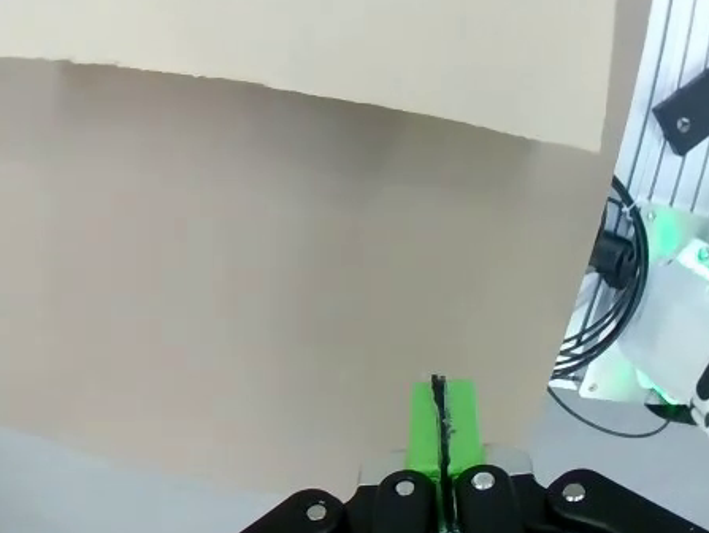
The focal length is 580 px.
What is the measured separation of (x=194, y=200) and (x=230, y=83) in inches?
3.38

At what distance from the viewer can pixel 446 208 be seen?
42.3 cm

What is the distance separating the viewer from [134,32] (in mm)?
253

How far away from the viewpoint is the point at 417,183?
41.3cm

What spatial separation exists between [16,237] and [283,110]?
8.80 inches

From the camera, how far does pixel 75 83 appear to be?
0.354 m

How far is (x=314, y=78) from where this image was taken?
26.4 cm

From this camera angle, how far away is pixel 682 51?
0.552m

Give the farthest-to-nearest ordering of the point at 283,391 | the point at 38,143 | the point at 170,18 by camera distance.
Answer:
the point at 283,391
the point at 38,143
the point at 170,18

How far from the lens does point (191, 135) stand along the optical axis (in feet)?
1.244

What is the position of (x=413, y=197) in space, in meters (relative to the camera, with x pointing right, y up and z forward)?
(0.043, 0.050, 0.417)

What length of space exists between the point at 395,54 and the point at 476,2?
0.051m

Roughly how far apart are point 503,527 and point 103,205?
0.372 meters

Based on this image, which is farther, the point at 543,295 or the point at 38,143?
the point at 543,295

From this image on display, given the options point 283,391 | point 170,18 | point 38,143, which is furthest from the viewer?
point 283,391

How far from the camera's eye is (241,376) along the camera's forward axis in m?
0.447

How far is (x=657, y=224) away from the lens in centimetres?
60.6

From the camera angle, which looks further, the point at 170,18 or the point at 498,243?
the point at 498,243

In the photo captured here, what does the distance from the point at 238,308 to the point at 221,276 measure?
0.093 feet

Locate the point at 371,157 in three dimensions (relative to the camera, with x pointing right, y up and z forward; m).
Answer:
(0.012, 0.077, 0.402)

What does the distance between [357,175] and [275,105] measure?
0.076m

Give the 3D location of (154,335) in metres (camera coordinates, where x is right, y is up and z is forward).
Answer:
(-0.154, -0.053, 0.425)

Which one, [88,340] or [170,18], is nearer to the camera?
[170,18]
